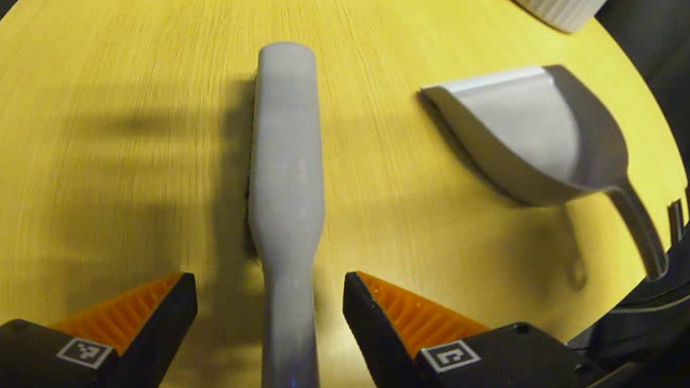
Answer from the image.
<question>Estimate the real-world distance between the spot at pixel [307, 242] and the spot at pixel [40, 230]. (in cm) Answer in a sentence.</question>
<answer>The actual distance between the spot at pixel [307, 242] and the spot at pixel [40, 230] is close to 17.9 cm.</answer>
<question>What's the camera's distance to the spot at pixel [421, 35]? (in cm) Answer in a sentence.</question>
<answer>In camera coordinates, the spot at pixel [421, 35] has a depth of 28.7 cm.</answer>
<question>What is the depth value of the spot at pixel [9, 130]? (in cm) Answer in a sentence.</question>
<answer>The range from the camera to the spot at pixel [9, 130] is 14.7 cm.</answer>
